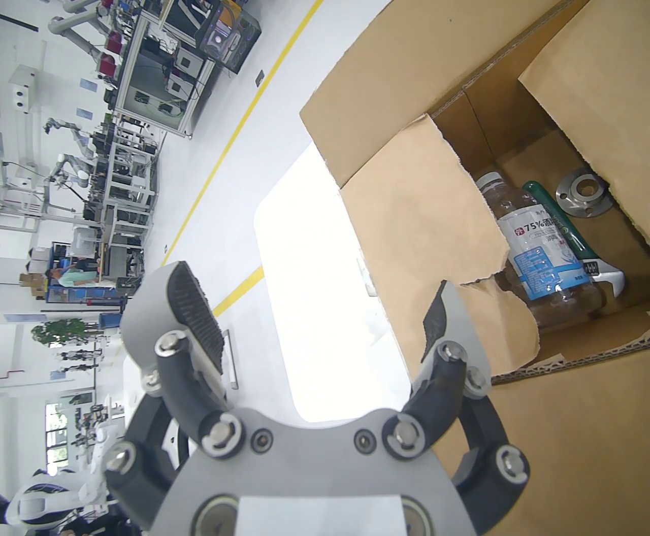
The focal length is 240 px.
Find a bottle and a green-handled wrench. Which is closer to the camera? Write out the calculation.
Bottle: pixel (542, 270), depth ≈ 22.9 cm
Green-handled wrench: pixel (531, 187), depth ≈ 28.1 cm
Comparison: 22.9 < 28.1
Answer: bottle
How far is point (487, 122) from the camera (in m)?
0.251
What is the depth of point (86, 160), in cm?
378.0
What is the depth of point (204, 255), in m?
2.575
